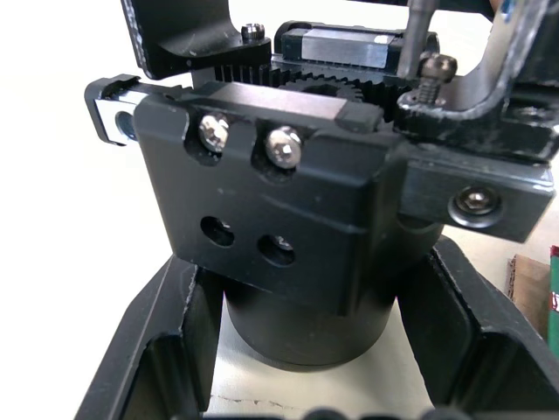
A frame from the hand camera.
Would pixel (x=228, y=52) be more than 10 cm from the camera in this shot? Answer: Nope
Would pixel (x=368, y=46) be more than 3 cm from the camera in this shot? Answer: Yep
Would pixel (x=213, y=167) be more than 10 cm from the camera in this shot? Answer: Nope
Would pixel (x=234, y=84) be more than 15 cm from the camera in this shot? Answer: Nope
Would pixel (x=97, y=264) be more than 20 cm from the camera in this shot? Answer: Nope
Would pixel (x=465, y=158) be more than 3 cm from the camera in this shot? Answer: Yep
